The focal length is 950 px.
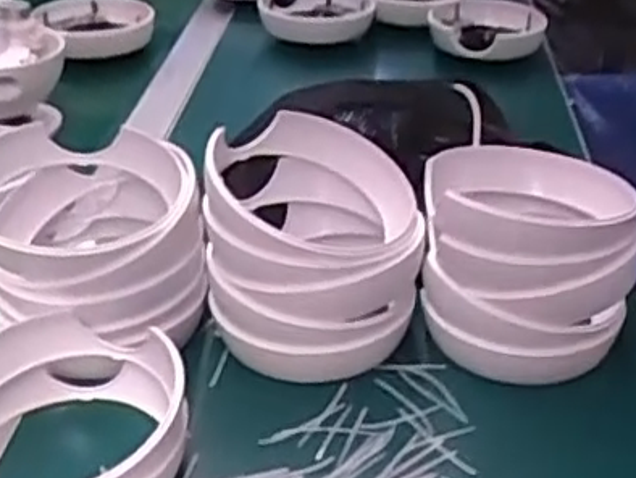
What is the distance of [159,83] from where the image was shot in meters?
1.124

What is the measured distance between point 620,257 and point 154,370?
9.77 inches

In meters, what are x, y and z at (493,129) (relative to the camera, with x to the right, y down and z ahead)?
(0.137, -0.086, 0.737)

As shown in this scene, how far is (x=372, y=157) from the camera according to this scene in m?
0.559

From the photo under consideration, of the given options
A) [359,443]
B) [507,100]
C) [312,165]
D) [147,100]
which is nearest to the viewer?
[359,443]

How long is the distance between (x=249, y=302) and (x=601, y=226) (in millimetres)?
187

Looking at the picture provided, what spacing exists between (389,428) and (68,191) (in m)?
0.250

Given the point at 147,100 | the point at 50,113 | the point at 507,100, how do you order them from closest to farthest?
the point at 50,113 → the point at 507,100 → the point at 147,100

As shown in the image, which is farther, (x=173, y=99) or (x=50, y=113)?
(x=173, y=99)

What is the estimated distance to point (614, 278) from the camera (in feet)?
1.616

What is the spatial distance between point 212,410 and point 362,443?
83 mm

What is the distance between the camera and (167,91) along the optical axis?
3.710ft

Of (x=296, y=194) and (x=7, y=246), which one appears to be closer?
(x=7, y=246)

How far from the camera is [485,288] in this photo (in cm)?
49.2

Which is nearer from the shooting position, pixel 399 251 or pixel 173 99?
pixel 399 251

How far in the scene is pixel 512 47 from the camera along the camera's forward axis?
0.952 meters

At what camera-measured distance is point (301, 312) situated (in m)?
0.492

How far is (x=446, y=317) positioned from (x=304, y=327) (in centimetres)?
8.2

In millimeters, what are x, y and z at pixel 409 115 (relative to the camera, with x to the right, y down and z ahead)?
(68, -92, 703)

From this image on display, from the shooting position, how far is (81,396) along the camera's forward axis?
51.0 centimetres

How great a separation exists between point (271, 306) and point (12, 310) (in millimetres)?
137

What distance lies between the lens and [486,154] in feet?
1.856

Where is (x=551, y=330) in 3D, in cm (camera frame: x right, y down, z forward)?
(12.3, 4.8, 49.5)
